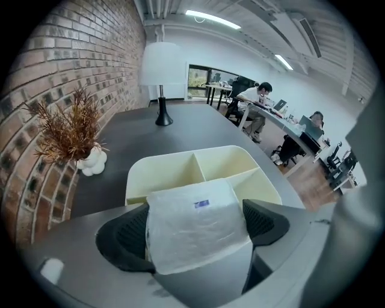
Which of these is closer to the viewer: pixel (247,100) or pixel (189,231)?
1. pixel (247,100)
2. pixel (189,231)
2. pixel (189,231)
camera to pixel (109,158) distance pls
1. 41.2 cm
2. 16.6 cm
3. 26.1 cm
3. 26.1 cm
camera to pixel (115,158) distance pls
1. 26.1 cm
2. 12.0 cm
1. 26.1 cm
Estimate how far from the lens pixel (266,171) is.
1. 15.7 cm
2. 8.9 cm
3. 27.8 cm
3. 27.8 cm
